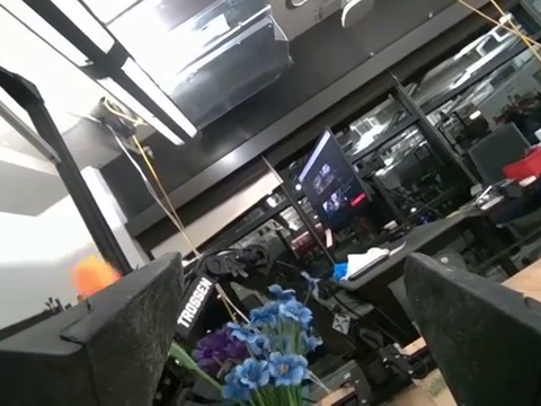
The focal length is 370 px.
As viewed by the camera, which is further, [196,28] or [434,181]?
[434,181]

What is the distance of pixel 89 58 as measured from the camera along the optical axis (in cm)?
161.8

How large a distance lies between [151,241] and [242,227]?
1009 millimetres

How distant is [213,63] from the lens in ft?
9.868

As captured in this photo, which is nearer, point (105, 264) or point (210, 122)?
point (105, 264)

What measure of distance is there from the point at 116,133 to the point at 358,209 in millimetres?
2782

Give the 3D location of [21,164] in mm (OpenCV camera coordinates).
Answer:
(-2174, -340, 3146)

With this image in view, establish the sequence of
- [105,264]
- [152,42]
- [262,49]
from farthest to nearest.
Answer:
1. [262,49]
2. [152,42]
3. [105,264]

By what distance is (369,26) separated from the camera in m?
3.659

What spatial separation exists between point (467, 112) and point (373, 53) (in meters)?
1.137

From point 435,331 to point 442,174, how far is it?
13.365 ft

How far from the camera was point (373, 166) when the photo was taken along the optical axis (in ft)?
12.540

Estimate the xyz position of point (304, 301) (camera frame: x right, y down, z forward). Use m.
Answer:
(0.066, 0.190, 0.705)

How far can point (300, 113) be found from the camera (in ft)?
11.960

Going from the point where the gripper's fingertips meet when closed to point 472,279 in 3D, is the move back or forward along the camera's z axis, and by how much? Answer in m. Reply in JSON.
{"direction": "back", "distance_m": 0.024}

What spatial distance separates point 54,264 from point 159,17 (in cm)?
259.9

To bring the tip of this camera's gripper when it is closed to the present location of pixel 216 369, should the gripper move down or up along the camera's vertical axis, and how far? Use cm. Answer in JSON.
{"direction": "down", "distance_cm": 18.8}

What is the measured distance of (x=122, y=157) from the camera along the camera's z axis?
150.18 inches

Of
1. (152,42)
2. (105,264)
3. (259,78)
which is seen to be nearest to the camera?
(105,264)

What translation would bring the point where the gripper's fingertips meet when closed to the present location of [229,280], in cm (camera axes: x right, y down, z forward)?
(-8.1, 11.7, 53.2)

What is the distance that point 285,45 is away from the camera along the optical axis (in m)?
3.323

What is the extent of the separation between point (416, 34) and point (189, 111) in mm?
2339

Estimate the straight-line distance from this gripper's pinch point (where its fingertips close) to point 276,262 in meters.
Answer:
0.587

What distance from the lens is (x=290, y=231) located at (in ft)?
12.298

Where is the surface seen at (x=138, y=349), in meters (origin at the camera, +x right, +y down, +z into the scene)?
(-0.028, 0.031, 0.076)

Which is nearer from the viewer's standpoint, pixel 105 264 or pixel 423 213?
pixel 105 264

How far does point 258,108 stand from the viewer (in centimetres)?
369.8
